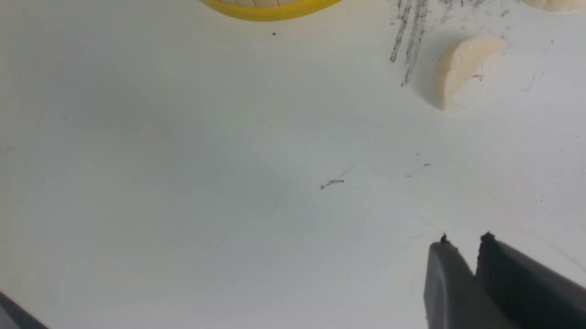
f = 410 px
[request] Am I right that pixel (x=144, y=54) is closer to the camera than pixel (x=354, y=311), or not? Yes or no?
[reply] no
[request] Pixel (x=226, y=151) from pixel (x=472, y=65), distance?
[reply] 7.3 in
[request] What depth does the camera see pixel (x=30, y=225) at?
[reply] 13.7 in
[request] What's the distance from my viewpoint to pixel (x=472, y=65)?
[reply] 11.0 in
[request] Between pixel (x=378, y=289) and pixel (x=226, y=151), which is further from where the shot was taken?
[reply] pixel (x=226, y=151)
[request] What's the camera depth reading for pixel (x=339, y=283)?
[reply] 10.4 in
